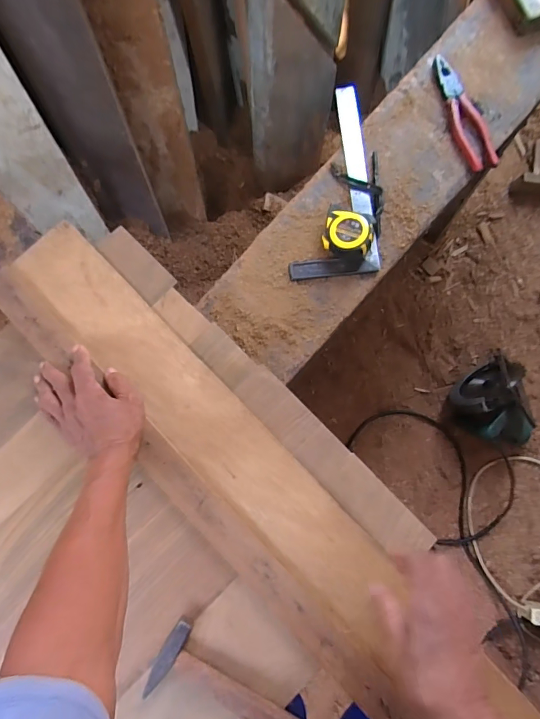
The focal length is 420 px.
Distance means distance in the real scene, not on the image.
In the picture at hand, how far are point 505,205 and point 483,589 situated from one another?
109.7 cm

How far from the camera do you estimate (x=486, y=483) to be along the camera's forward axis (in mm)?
1149

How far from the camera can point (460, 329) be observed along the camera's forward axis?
3.995 feet

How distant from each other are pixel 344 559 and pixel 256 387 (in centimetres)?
23.7

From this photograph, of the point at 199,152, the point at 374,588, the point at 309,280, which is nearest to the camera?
the point at 374,588

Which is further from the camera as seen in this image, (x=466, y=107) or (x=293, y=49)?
(x=293, y=49)

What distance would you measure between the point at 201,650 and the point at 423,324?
1009 mm

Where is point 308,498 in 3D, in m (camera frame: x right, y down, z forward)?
(0.048, 0.172, 0.516)

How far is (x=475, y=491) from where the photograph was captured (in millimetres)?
1154

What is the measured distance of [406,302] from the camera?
1.228m

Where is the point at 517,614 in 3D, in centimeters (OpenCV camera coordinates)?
(65.9, 68.0, 111.0)

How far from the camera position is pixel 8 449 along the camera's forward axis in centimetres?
54.0

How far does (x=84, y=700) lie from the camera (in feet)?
0.900

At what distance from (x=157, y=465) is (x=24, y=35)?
653 mm

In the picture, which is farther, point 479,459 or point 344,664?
point 479,459

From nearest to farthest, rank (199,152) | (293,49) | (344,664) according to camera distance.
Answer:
(344,664), (293,49), (199,152)

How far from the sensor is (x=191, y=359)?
55.1cm

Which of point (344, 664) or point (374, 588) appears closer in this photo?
point (374, 588)

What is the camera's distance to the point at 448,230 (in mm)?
1226

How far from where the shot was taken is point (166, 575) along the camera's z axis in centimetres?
51.8

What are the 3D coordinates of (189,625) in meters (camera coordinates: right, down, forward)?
(-0.097, 0.322, 0.503)

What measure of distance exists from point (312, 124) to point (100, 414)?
0.905 m

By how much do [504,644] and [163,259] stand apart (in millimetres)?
1394
